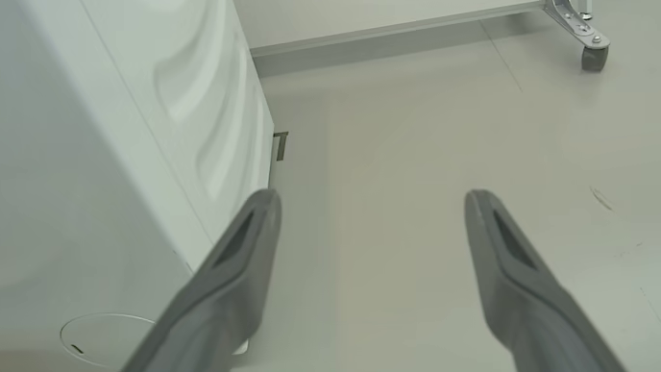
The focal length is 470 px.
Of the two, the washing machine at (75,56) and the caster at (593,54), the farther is the caster.
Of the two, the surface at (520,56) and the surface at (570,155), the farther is the surface at (520,56).
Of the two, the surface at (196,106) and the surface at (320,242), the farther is the surface at (320,242).
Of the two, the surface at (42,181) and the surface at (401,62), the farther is the surface at (401,62).
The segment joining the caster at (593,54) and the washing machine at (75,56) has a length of 0.716 m.
